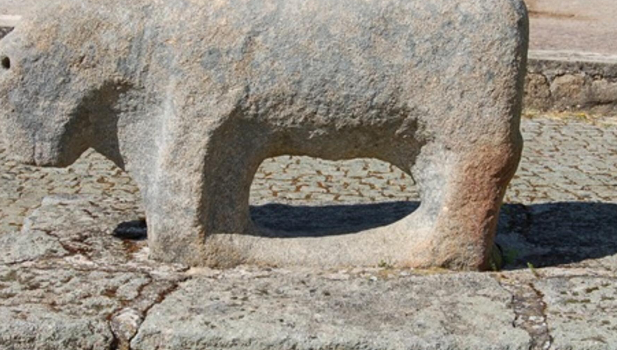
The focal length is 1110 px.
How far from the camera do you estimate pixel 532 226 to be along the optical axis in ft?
17.2

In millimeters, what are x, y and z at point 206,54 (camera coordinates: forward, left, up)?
(4302, 395, 470)

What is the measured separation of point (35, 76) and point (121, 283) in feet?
2.97

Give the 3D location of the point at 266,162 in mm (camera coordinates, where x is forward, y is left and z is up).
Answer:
(7197, 271, 82)

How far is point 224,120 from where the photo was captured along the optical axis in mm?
4338

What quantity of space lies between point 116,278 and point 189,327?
0.58 metres

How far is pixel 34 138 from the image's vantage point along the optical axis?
4548mm

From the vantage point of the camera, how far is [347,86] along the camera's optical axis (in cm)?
428

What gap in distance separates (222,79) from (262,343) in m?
1.08

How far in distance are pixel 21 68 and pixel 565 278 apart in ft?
7.62

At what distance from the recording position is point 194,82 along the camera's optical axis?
4311 mm

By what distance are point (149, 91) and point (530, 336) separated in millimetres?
1748

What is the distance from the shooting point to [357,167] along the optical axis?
711cm

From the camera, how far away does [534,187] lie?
6.74 meters

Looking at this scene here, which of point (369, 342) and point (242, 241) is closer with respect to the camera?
point (369, 342)

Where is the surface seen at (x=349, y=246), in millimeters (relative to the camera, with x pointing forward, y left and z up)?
(4562, -167, -292)

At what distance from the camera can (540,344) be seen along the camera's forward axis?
12.6ft

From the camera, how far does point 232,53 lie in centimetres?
429

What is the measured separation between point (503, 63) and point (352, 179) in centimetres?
272
